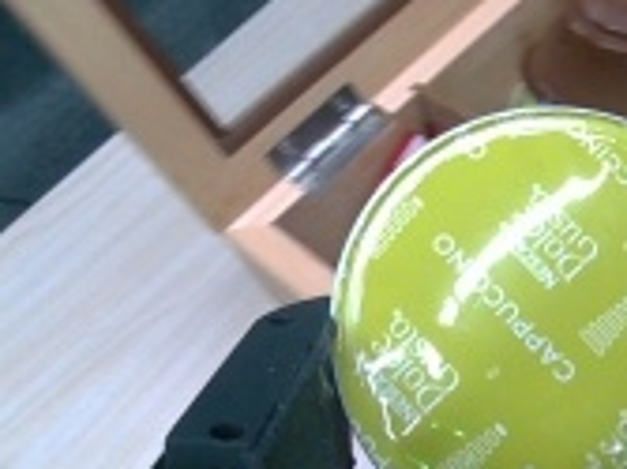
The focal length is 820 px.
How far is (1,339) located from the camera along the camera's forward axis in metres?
0.391

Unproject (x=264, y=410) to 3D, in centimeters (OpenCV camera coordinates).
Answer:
(-0.4, 1.6, 7.6)

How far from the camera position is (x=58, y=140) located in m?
1.644

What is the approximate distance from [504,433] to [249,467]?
0.028 m

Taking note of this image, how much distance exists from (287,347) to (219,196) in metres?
0.187

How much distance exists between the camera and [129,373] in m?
0.351

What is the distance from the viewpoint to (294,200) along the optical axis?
0.886 ft

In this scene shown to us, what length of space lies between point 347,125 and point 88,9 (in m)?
0.082

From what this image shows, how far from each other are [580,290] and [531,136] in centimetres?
1.9

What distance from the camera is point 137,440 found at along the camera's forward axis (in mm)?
328

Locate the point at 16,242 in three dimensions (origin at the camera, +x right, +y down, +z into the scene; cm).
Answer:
(-13.8, 0.6, 43.0)

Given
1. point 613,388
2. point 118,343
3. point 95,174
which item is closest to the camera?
point 613,388

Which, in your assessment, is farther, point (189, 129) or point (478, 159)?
point (189, 129)

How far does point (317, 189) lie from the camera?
0.894ft

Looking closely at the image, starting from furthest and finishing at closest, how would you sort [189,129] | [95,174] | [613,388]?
[95,174]
[189,129]
[613,388]

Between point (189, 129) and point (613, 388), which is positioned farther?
point (189, 129)

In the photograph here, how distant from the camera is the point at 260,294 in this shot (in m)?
0.350

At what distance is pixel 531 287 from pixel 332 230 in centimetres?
19.7

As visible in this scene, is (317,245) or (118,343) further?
(118,343)

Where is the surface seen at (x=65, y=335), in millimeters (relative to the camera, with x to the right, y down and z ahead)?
(-103, 45, 378)

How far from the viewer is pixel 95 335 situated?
14.62 inches

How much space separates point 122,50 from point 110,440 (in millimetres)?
155

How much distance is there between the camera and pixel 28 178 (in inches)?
63.09
